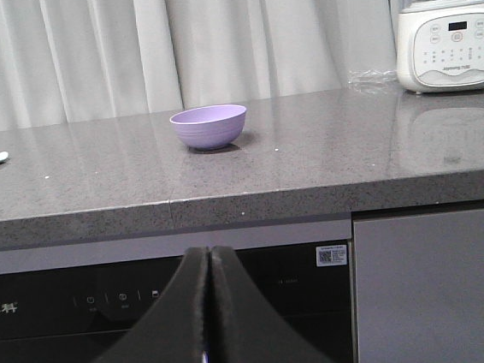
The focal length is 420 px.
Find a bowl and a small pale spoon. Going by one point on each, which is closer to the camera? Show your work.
Bowl: at (207, 127), depth ~ 67.4 cm
Small pale spoon: at (0, 157), depth ~ 83.8 cm
Depths: 67.4 < 83.8
Closer to the camera: bowl
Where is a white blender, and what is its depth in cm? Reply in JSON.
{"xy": [441, 16], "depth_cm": 79.5}
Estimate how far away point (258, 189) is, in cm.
53.0
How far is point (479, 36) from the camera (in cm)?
77.9
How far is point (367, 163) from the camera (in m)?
0.56
